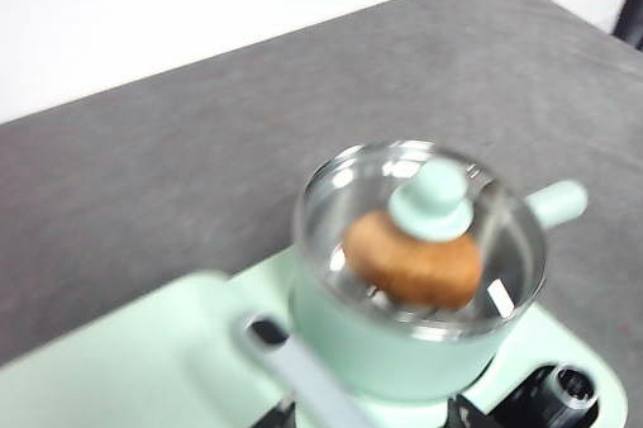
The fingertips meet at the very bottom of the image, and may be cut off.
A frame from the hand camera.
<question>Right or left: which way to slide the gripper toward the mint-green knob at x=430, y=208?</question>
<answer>Right.</answer>
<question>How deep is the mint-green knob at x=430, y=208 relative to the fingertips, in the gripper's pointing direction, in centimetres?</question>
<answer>Estimated 21.3 cm.</answer>
